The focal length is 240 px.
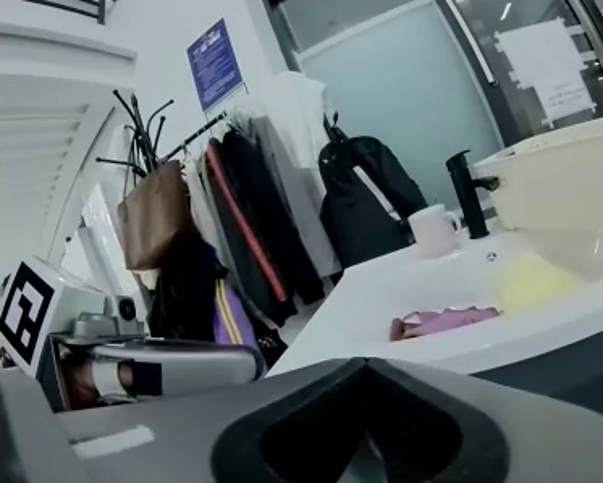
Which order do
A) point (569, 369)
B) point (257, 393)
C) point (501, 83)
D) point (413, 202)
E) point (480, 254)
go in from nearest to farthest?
point (257, 393)
point (569, 369)
point (480, 254)
point (413, 202)
point (501, 83)

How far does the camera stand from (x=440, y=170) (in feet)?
3.596

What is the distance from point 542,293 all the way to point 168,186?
989 millimetres

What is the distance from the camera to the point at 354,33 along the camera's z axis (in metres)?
1.093

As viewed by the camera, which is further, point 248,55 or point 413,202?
point 248,55

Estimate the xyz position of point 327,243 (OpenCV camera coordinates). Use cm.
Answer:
(8.2, 0.6, 78.7)

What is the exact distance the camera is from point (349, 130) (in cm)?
125.7

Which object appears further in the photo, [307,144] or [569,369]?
[307,144]

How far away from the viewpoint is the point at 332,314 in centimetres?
44.4

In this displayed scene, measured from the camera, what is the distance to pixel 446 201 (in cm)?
111.9

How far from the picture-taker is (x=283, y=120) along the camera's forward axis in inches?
34.90

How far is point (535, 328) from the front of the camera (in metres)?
0.139

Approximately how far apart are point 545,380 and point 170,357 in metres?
0.308

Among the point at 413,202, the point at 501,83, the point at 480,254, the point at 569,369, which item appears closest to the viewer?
the point at 569,369

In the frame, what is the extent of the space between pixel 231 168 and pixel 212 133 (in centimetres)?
32.1

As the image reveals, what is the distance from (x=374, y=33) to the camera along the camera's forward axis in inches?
41.16

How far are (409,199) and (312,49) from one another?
3.895ft

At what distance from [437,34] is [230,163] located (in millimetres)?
1228

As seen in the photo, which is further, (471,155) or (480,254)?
(471,155)

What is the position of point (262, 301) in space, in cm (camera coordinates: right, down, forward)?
(-13.3, 19.8, 82.5)

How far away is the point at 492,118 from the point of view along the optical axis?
0.881 metres

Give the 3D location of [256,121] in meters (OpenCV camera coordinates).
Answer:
(-0.182, -0.436, 0.867)

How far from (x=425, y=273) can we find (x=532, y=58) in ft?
4.372
